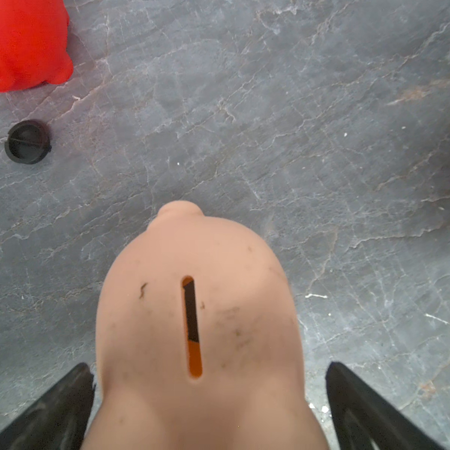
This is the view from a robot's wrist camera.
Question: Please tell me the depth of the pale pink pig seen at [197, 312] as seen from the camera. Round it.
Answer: ~9 centimeters

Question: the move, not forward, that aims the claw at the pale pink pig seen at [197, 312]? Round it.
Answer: left 0 centimeters; up 2 centimeters

